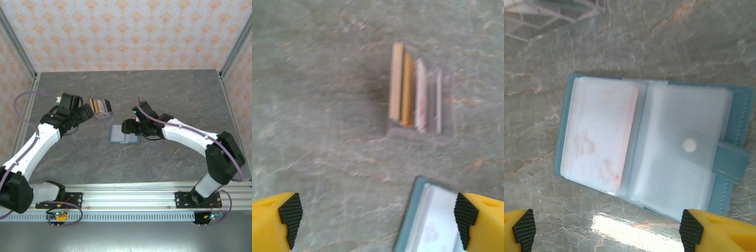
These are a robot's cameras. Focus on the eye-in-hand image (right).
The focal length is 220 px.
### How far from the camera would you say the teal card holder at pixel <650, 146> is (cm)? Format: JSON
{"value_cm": 17.4}

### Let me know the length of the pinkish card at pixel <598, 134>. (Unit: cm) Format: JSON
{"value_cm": 9.4}

